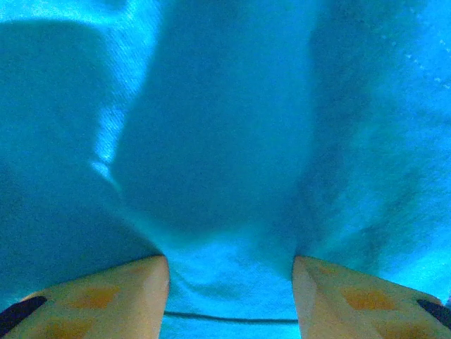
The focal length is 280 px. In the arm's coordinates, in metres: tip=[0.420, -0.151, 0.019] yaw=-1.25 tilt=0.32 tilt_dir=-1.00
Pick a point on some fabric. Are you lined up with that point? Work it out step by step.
Fabric: at (230, 138)
Spot straight below the gripper: (228, 269)
Gap right in the image: about 0.001 m
Gap up in the image: about 0.046 m
Image right, in the arm's axes = (cos(yaw), sin(yaw)) = (cos(-1.25), sin(-1.25)) = (0.315, -0.949)
Image up, in the arm's axes = (-sin(yaw), cos(yaw)) = (0.949, 0.315)
Move = gap right * image right + gap up * image up = 0.001 * (0.315, -0.949) + 0.046 * (0.949, 0.315) = (0.044, 0.014) m
New position = tip + move = (0.420, -0.151) + (0.044, 0.014) = (0.464, -0.137) m
Distance to move = sqrt(0.044^2 + 0.014^2) = 0.046 m
Lined up (within 0.02 m)? 0.046 >= 0.02, so no
